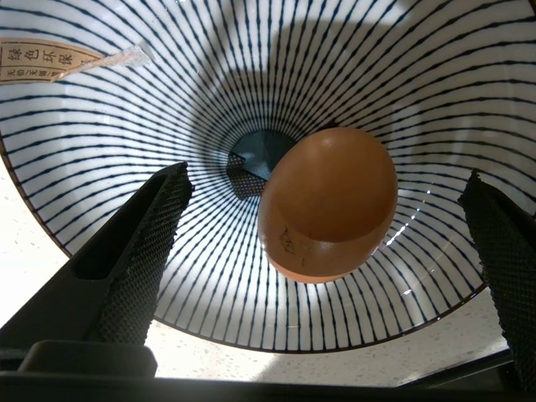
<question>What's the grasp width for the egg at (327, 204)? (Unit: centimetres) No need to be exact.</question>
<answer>Something like 4 cm.</answer>
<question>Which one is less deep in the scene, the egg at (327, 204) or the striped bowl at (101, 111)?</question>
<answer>The egg sits closer.</answer>
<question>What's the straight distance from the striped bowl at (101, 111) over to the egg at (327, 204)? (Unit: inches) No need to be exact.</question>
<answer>Best guess: 4 in.</answer>
